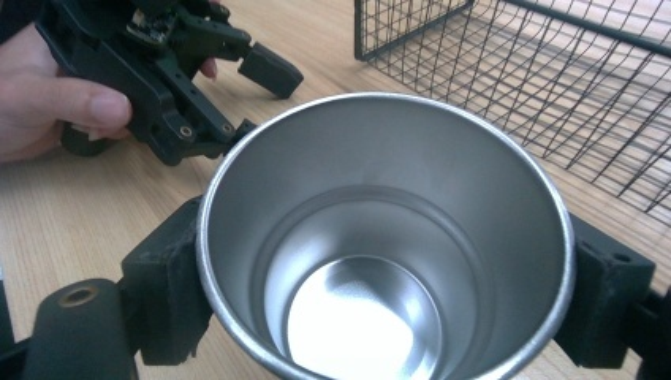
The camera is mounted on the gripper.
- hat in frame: no
